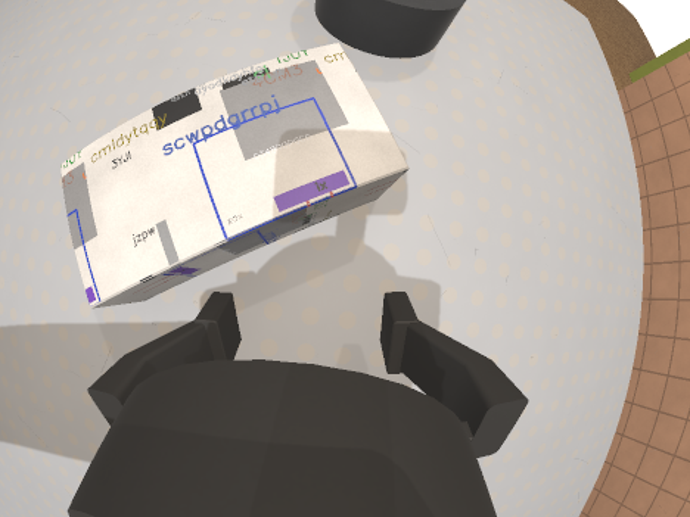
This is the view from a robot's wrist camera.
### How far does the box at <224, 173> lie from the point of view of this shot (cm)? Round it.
10cm.

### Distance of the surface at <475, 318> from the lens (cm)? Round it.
17cm.

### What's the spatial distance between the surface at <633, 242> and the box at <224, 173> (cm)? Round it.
35cm.

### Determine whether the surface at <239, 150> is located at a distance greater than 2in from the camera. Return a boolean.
True

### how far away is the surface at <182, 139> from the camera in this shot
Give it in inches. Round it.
4in.

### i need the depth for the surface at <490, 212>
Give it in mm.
173mm.

